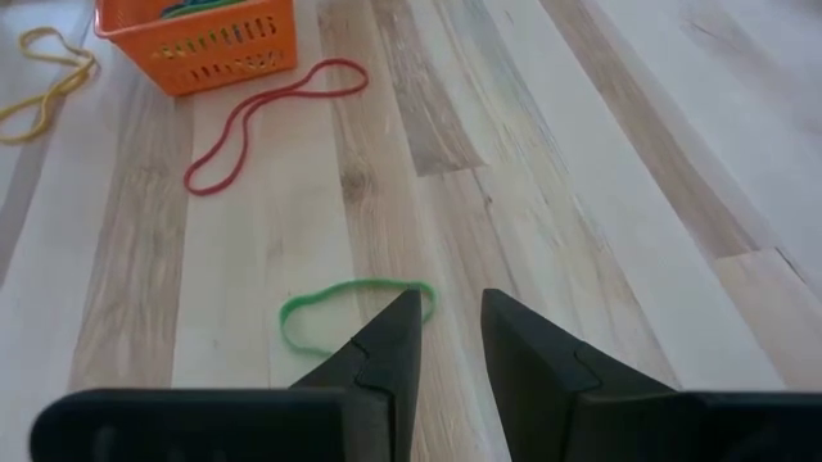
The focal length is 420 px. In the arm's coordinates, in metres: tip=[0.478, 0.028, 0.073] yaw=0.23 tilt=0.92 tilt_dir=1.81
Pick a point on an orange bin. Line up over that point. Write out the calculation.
Orange bin: at (209, 49)
Where the gripper would land: (440, 381)
Error right in the picture ≈ -0.140 m
Error up in the picture ≈ 0.194 m
Picture right, in the arm's axes = (cos(yaw), sin(yaw)) = (cos(0.23), sin(0.23)) = (0.974, 0.228)
Picture up, in the arm's axes = (-sin(yaw), cos(yaw)) = (-0.228, 0.974)
Move = error right * picture right + error up * picture up = -0.140 * (0.974, 0.228) + 0.194 * (-0.228, 0.974) = (-0.181, 0.157) m
Target = tip + move = (0.478, 0.028) + (-0.181, 0.157) = (0.297, 0.185) m
Distance to move = sqrt((-0.181)^2 + 0.157^2) = 0.240 m
Already lined up (within 0.02 m)? 0.240 >= 0.02, so no
